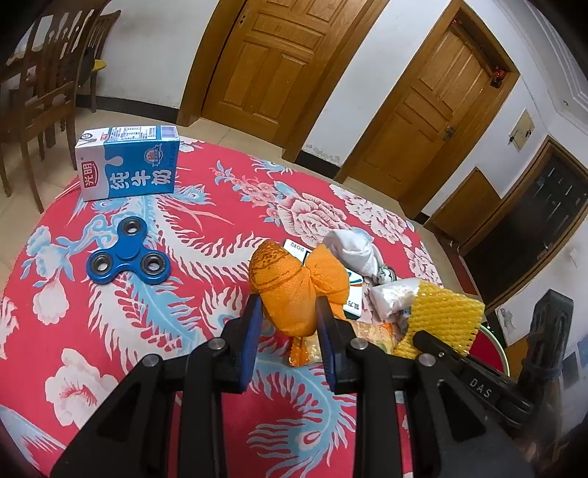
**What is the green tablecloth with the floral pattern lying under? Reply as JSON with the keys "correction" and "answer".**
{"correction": "The floral tablecloth is red, not green.", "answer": "It lies under several items, including a box and a crumpled white plastic bag."}

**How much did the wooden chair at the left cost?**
Can't tell from the photo.

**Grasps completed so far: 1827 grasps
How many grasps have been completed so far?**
So far, 1827 grasps have been completed.

**Camera distance of pixel x=411, y=188? Roughly is fine.**
Around 2.0 m

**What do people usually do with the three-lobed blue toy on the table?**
It is a fidget spinner, which people spin between their fingers for fun or to keep their hands busy.

**Let me know the depth of the red flowered tablecloth at x=183, y=228. Roughly is fine.**
Around 0.2 m

**From this vantage point, how far off is pixel x=219, y=143? Roughly is fine.**
Around 1.4 m

